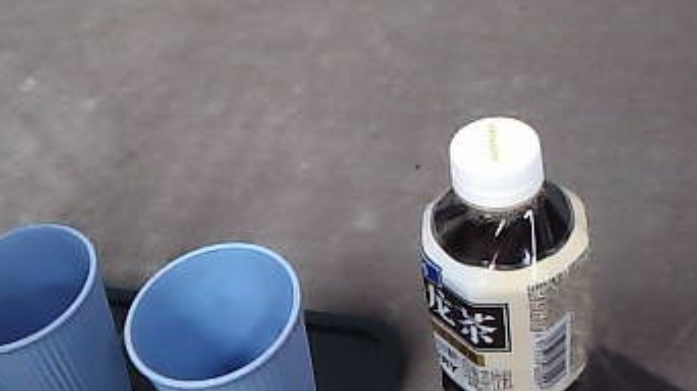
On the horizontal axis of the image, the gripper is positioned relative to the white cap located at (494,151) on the left.
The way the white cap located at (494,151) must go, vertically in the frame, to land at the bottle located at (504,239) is down.
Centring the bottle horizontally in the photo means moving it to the left.
